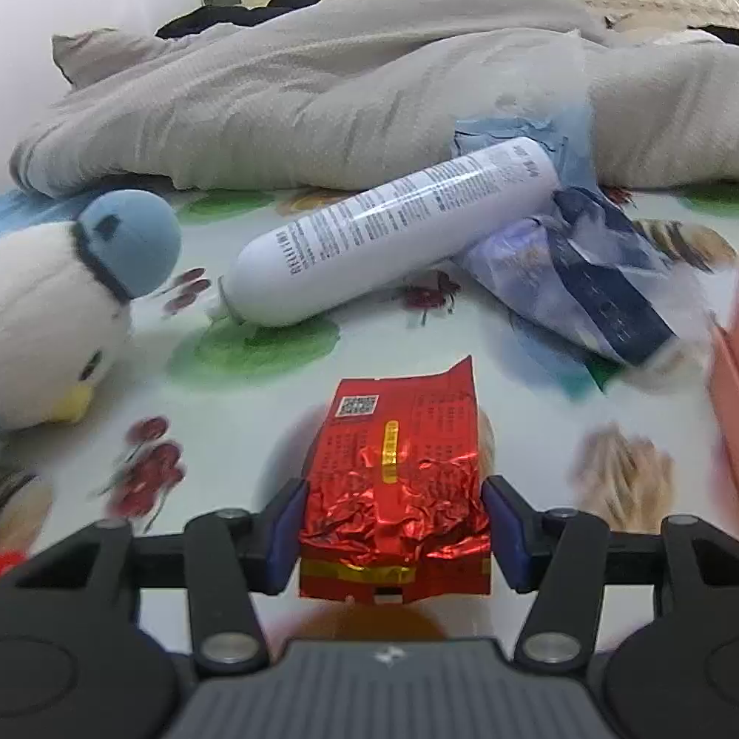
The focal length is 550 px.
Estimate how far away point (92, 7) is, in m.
1.400
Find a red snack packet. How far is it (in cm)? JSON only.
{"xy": [393, 527], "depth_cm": 13.2}
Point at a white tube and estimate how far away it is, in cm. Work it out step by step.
Pixel: (316, 262)
Opposite edges: (361, 194), (397, 278)
Size in the image = sqrt((397 - 361)^2 + (278 - 194)^2) = 91 px
Physical size ≈ 5.6 cm
Distance from the camera = focal length * physical size / size in the image = 550 * 5.6 / 91 = 33.8 cm
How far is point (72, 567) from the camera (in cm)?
7.5
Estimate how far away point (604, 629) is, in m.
0.157
